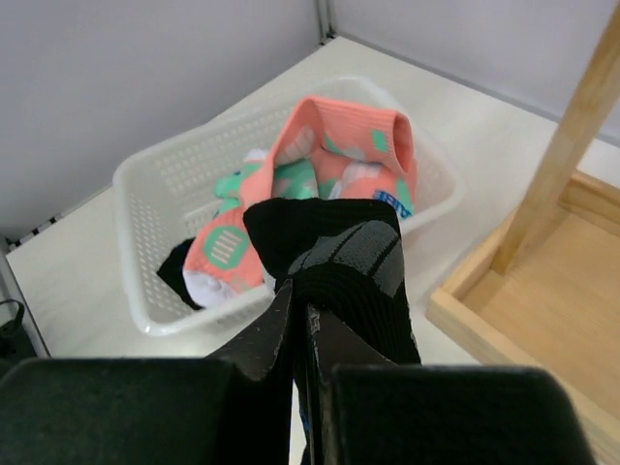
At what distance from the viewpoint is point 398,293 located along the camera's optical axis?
14.5 centimetres

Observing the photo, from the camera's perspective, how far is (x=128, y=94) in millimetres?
619

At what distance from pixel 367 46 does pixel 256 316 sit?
593 millimetres

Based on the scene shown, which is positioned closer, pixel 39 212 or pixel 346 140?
pixel 346 140

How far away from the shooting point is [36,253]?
1.798ft

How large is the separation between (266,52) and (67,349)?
0.618 meters

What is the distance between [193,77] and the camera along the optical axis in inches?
26.68

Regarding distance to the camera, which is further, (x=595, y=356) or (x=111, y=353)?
(x=111, y=353)

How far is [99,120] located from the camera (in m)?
0.612

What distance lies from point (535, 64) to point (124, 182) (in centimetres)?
58.5

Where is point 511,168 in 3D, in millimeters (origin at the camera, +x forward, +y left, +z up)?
(503, -269, 90)

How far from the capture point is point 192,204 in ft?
1.729

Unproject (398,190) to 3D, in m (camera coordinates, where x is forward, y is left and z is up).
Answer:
(0.390, -0.091, 0.047)

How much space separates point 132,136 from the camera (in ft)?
2.174

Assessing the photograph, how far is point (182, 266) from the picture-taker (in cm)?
41.0

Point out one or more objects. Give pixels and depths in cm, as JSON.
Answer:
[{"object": "black sock", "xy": [339, 242], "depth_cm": 14.0}]

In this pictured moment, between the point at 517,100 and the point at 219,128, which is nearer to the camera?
the point at 219,128

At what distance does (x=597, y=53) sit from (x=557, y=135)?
6.0 centimetres
